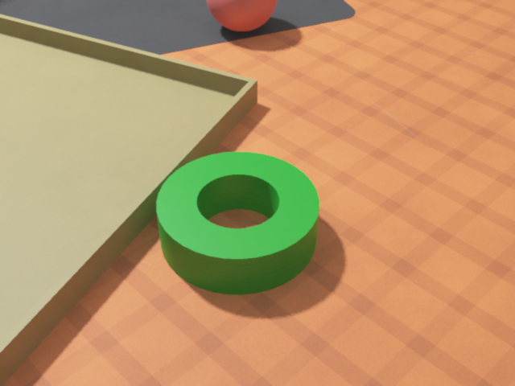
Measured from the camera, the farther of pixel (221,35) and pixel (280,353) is pixel (221,35).
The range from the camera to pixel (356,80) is 36.2 cm.
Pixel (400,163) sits 30.6 cm from the camera.
